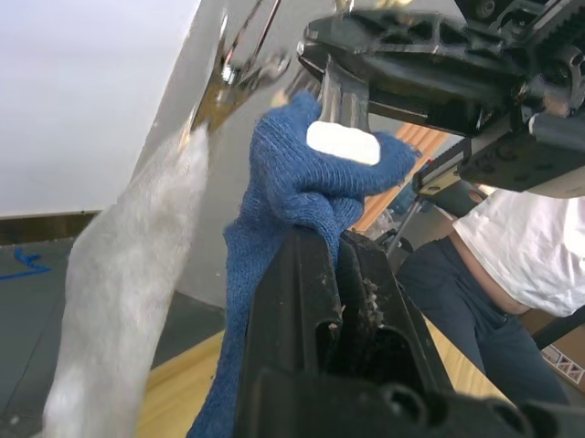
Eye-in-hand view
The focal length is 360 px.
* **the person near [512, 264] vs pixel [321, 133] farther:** the person near [512, 264]
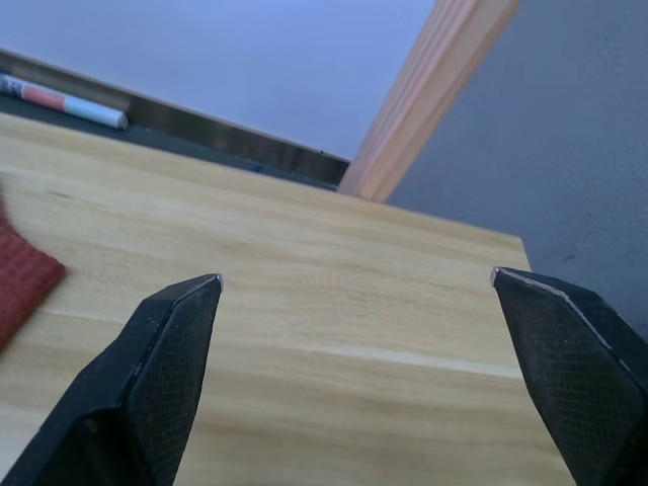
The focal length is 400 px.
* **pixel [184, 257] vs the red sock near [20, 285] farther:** pixel [184, 257]
